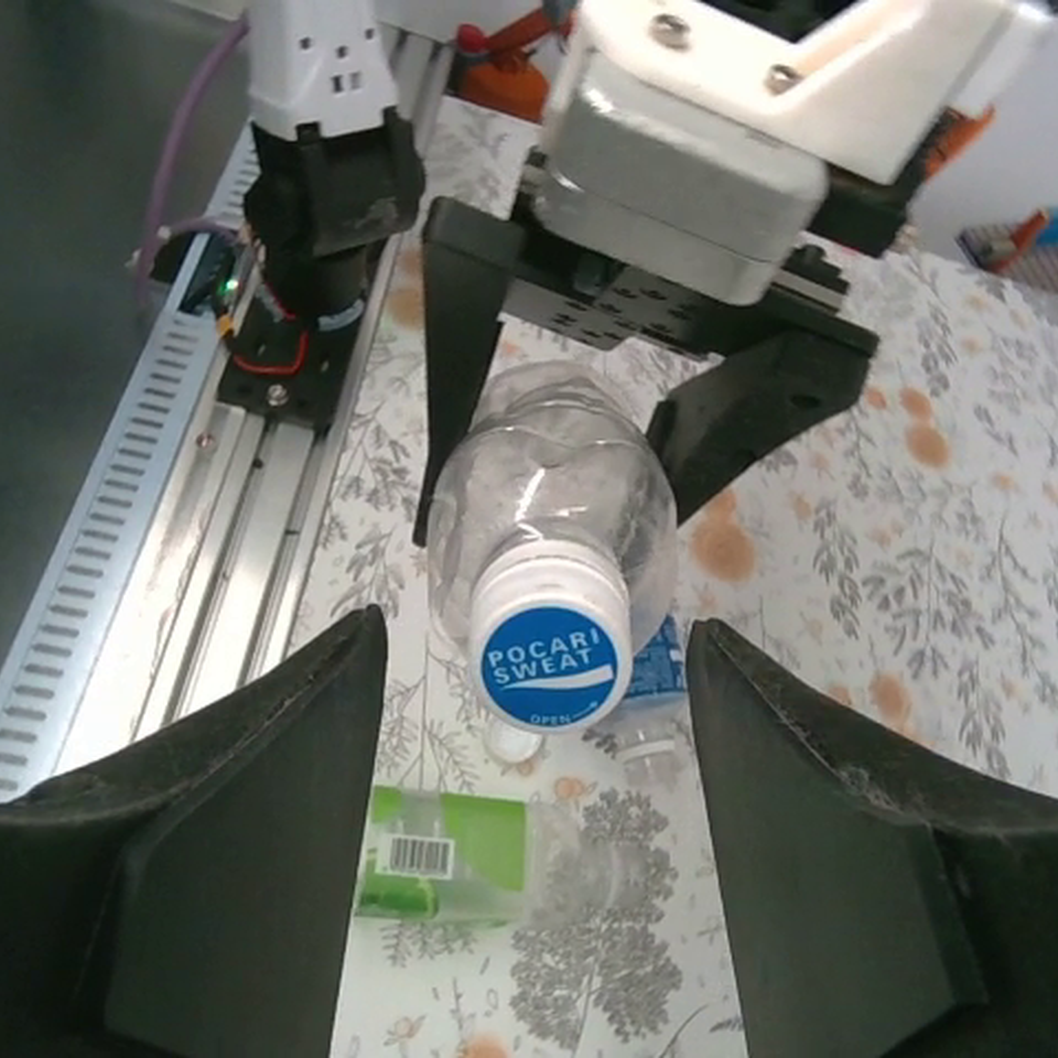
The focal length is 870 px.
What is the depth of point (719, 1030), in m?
0.439
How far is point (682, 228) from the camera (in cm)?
13.9
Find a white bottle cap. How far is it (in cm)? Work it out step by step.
Location: (549, 618)
Edges: (551, 541), (551, 730)
Span in pixels = 730 - 541 = 189 px
True span ≈ 3.5 cm
Depth = focal length × true span / span in pixels = 870 × 3.5 / 189 = 16.1 cm
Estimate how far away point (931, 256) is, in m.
0.796
